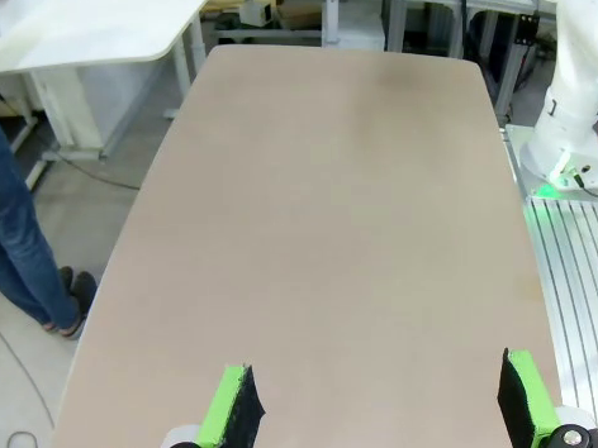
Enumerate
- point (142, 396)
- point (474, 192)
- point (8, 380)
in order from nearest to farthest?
1. point (142, 396)
2. point (474, 192)
3. point (8, 380)

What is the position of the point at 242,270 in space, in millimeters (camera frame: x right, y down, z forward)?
(-78, 63, 629)

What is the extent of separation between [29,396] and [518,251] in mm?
1429

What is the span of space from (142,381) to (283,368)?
0.170m

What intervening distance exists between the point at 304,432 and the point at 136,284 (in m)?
0.298

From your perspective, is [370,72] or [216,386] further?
[370,72]

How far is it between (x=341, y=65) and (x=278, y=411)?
853 millimetres

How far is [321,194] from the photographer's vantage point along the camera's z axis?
0.750 metres

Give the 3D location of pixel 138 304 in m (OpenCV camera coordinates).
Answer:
(-0.212, 0.105, 0.576)

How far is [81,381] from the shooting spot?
0.493 m

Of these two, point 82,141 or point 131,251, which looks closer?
point 131,251

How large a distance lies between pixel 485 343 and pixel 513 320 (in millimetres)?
66

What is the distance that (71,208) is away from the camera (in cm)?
159.1

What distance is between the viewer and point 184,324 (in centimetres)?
56.3

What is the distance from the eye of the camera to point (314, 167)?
2.601 ft

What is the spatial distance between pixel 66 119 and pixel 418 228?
144.4 centimetres

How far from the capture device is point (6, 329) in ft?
4.513

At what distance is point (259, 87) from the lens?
967 millimetres

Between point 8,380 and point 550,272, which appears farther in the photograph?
point 8,380

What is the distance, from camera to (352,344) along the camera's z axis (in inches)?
22.10

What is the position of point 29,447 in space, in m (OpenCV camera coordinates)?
(-0.827, 0.668, 1.112)

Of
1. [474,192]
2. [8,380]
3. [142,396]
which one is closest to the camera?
[142,396]

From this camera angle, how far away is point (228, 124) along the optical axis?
0.862 m
